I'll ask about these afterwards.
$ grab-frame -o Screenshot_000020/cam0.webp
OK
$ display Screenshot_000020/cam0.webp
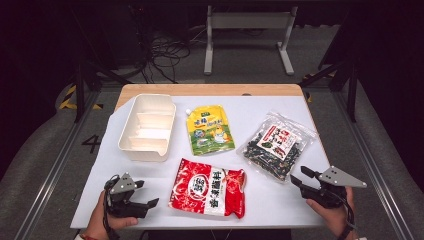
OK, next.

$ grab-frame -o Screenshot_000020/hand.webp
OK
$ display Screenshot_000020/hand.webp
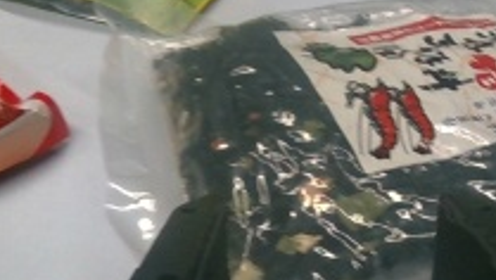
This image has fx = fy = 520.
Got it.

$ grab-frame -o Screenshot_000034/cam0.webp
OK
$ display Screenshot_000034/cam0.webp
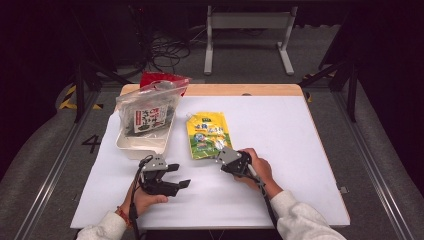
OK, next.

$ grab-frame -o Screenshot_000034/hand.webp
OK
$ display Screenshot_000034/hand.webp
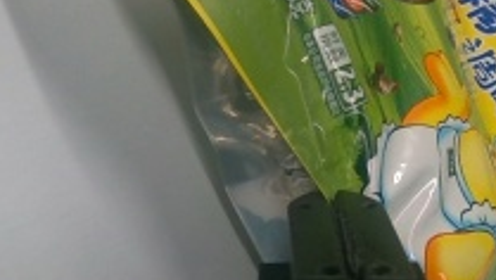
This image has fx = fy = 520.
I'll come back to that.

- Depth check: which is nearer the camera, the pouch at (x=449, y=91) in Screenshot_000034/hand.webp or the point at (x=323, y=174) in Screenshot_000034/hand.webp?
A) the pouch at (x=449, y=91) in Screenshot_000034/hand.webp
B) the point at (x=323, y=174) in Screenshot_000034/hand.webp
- B
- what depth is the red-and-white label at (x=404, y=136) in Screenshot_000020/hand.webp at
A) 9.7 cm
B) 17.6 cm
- B
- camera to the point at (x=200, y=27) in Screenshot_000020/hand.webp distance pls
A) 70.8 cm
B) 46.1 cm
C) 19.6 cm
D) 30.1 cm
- D
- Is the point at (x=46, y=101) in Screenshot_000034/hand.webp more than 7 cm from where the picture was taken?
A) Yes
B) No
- A
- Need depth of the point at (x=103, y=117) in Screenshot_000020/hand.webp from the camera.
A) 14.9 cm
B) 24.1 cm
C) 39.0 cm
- B
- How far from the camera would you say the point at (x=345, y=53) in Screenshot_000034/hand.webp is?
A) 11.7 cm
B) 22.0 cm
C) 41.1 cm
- A
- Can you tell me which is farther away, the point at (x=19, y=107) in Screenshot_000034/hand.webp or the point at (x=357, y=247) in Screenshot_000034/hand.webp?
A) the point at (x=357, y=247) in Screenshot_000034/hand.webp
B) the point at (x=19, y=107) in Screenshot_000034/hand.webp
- B
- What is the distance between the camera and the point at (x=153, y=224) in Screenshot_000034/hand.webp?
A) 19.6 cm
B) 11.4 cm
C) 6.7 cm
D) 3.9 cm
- B
